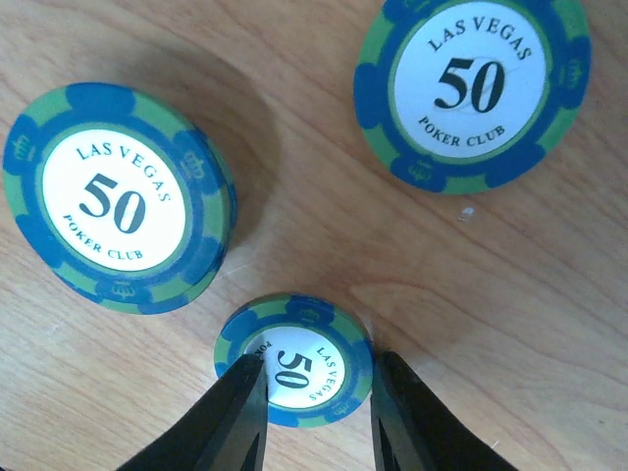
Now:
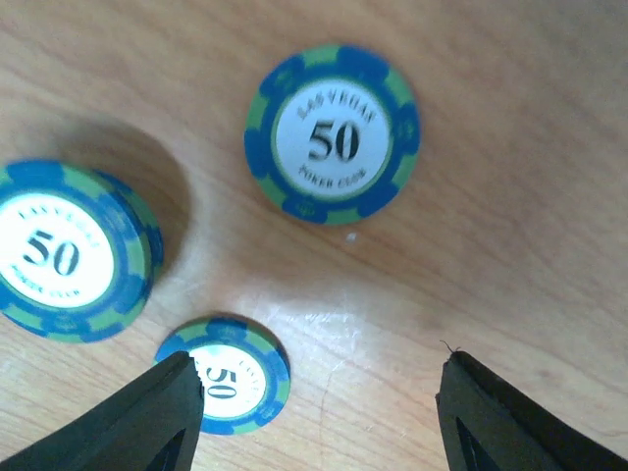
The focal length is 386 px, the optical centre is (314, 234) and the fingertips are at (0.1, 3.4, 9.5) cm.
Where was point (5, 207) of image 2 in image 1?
[62, 143]
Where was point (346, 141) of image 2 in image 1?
[486, 86]
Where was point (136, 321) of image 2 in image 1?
[202, 293]
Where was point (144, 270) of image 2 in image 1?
[222, 233]
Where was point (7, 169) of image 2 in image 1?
[67, 94]
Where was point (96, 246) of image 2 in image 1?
[166, 199]
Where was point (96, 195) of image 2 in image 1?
[172, 134]
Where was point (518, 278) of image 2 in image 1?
out of view
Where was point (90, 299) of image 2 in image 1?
[154, 264]
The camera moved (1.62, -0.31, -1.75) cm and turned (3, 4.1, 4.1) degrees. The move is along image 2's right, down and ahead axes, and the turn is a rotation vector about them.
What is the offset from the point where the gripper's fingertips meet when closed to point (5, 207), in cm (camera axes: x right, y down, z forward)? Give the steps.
In image 1: (62, 143)
Lens distortion: small
Without the rotation = (62, 143) rotated by (-3, -4.1, -4.1) degrees = (18, 180)
Parallax in y = 180 − 207 = -27 px
Pixels from centre = 180 − 234 = -54 px
Depth = (focal length × move down − pixels from centre × move ahead) / parallax = (386 × (-0.31) − (-54) × (-1.75)) / (-27) = (-119.66 − 94.5) / (-27) = -214.16 / (-27) = 7.9 cm
Right of the camera = (x − centre x) × depth / focal length = (5 − 314) × 7.9 / 386 = -6.3 cm
Down from the camera = (y − centre y) × depth / focal length = (207 − 234) × 7.9 / 386 = -0.6 cm
From the fingertips = (right, down, depth) − fingertips = (-6.3, -0.6, 7.9) − (0.1, 3.4, 9.5) = (-6.4, -4.0, -1.6) cm
Between the fingers? no
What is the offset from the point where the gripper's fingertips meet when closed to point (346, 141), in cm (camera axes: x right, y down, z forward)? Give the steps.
In image 1: (486, 86)
Lens distortion: small
Without the rotation = (486, 86) rotated by (-3, -4.1, -4.1) degrees = (441, 102)
Parallax in x = 441 − 346 = 95 px
Pixels from centre = 441 − 314 = 127 px
Depth = (focal length × move right − pixels from centre × move ahead) / parallax = (386 × 1.62 − 127 × (-1.75)) / 95 = (625.32 − (-222.25)) / 95 = 847.57 / 95 = 8.9 cm
Right of the camera = (x − centre x) × depth / focal length = (346 − 314) × 8.9 / 386 = 0.7 cm
Down from the camera = (y − centre y) × depth / focal length = (141 − 234) × 8.9 / 386 = -2.1 cm
From the fingertips = (right, down, depth) − fingertips = (0.7, -2.1, 8.9) − (0.1, 3.4, 9.5) = (0.6, -5.5, -0.6) cm
Between the fingers? no
